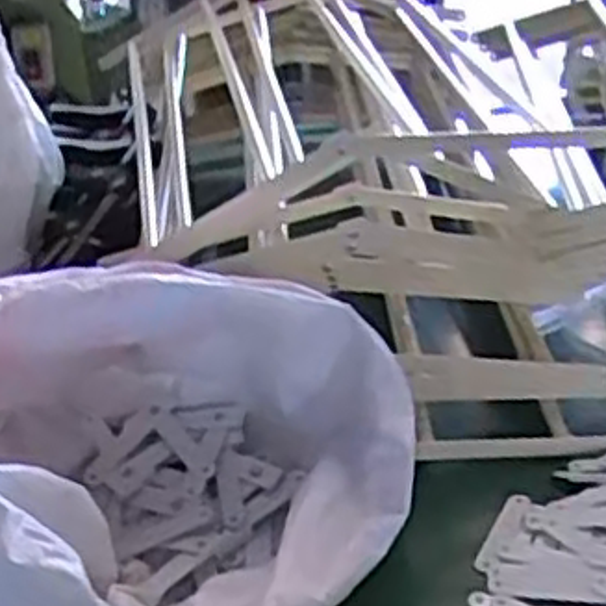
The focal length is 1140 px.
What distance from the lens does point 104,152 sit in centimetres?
124.2

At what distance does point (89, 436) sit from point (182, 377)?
0.092 m

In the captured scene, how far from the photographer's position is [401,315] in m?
1.054

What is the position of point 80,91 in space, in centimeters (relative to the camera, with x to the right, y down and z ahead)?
(-39.1, -37.1, 199.2)

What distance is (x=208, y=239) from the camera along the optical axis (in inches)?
38.23

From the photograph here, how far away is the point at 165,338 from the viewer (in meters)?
0.836

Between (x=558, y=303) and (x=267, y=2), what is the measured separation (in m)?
0.752

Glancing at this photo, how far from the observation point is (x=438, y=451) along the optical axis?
0.920m

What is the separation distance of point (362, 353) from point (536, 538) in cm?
18.7

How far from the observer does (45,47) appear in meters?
1.953

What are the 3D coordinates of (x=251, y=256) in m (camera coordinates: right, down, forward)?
(-0.045, -0.040, 0.988)

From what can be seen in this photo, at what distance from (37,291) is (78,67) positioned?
1301 millimetres

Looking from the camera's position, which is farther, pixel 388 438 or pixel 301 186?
pixel 301 186

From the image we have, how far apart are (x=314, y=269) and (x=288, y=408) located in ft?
0.488

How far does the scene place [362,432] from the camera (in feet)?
2.751

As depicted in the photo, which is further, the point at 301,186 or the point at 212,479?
the point at 301,186

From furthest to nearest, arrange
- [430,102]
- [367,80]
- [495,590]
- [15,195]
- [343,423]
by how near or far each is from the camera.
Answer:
[430,102]
[367,80]
[15,195]
[343,423]
[495,590]

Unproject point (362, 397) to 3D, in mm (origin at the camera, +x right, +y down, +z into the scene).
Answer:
(45, 72, 864)

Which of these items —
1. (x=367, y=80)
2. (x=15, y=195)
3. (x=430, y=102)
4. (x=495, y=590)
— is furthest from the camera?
(x=430, y=102)

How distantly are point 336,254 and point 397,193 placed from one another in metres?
0.075

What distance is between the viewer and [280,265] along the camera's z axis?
0.990 meters

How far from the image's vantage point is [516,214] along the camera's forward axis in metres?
0.979

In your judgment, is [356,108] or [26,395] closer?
[26,395]
